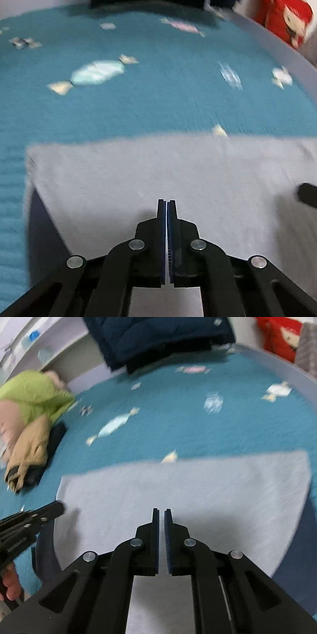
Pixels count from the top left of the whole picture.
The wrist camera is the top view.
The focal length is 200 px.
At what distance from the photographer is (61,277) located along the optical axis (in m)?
0.06

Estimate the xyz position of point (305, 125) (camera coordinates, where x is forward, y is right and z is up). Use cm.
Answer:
(31.9, 30.3, 6.8)

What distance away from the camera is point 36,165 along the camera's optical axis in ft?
0.56

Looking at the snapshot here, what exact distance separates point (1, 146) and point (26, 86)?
133mm

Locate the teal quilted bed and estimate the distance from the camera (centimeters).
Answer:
[131, 104], 26.7 centimeters

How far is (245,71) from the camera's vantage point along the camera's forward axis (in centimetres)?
40.3

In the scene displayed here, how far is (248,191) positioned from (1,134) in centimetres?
31.7

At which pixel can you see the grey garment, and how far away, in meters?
(179, 174), 0.189 meters

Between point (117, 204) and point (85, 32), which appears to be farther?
point (85, 32)

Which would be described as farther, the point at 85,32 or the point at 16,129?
the point at 85,32

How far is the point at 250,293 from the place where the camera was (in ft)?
0.18

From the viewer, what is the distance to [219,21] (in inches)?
26.05

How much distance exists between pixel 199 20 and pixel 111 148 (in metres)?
0.71

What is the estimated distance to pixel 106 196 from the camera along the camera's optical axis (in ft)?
0.55

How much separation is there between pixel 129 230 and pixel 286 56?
26.61 inches

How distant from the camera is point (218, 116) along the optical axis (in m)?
0.28

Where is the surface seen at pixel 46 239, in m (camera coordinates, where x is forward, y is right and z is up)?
(0.147, -0.103, -0.073)

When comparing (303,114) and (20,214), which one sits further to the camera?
(303,114)

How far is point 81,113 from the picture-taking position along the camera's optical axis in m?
0.24
